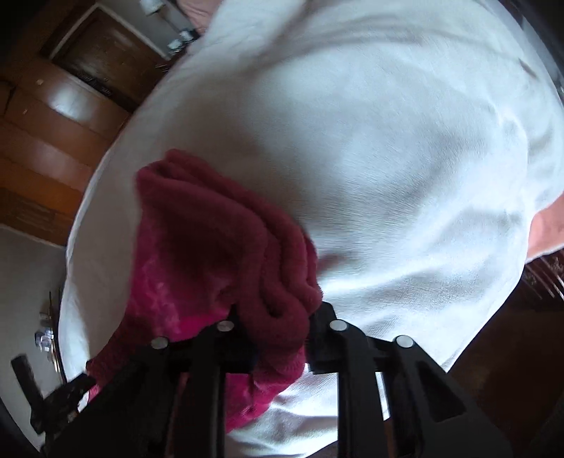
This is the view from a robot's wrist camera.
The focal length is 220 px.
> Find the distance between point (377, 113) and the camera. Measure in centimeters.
12.9cm
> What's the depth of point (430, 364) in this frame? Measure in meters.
0.049m
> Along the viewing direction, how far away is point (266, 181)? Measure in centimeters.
16.0cm
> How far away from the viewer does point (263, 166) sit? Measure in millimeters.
162mm
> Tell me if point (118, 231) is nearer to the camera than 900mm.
yep
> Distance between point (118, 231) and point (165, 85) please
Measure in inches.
15.9in
